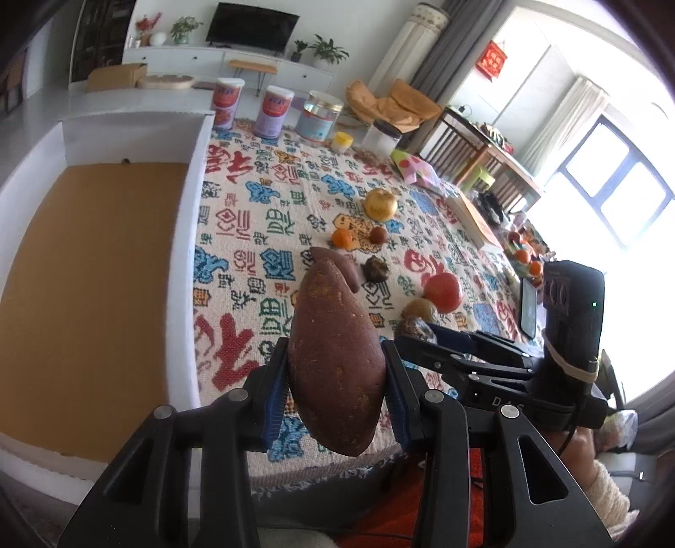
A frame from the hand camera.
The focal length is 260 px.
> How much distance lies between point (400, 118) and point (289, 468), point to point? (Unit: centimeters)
222.9 cm
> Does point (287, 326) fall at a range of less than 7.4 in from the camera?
no
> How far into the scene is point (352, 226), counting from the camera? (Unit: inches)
17.9 in
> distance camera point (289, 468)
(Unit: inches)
8.0 in
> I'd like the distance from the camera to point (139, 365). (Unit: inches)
7.6 in
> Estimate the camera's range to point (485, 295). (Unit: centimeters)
52.3 cm
